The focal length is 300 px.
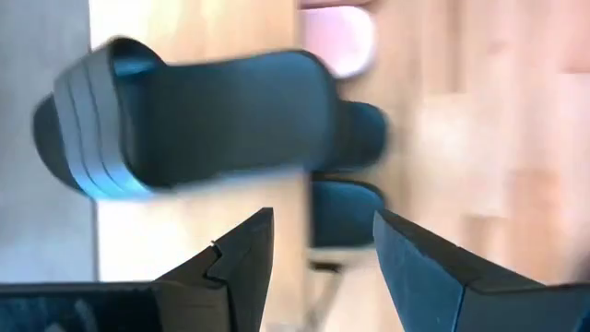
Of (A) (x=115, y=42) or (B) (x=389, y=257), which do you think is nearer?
(B) (x=389, y=257)

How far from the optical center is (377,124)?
0.335 metres

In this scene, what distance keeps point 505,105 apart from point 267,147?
0.272 metres

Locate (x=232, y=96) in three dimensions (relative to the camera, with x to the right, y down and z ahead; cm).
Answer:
(-4.7, -5.3, 21.9)

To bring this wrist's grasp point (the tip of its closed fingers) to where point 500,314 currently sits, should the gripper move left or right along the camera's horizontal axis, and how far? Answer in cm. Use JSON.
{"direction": "right", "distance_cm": 2.3}

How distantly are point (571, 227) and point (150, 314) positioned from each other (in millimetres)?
395

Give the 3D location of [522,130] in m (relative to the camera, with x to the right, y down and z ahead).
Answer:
(0.238, -0.041, 0.312)

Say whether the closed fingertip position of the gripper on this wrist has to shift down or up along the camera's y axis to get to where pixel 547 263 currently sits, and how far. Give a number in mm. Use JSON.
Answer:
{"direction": "down", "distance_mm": 77}

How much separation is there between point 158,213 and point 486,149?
34.6cm

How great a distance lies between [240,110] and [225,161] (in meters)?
0.039

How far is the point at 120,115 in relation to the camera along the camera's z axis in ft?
0.712

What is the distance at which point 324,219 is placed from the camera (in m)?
0.351

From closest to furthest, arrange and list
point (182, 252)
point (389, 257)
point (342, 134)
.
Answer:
point (389, 257) → point (342, 134) → point (182, 252)

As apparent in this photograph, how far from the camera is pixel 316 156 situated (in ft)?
0.666

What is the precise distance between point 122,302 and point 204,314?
0.015 metres

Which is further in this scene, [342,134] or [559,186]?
[559,186]

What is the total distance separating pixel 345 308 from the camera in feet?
1.209

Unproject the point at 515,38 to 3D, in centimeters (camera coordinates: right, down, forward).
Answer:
(23.3, -14.0, 31.5)

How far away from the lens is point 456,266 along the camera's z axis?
6.4 centimetres

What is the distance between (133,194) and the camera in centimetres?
22.8

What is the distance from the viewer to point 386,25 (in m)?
0.358

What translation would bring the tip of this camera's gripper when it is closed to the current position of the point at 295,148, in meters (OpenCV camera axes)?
(-0.012, -0.034, 0.096)

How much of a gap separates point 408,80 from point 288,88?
0.204 m

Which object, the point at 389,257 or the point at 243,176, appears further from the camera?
the point at 243,176

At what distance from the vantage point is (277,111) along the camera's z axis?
0.683 feet

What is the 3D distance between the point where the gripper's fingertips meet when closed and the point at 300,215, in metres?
0.131

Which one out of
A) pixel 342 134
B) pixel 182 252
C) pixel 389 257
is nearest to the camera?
pixel 389 257
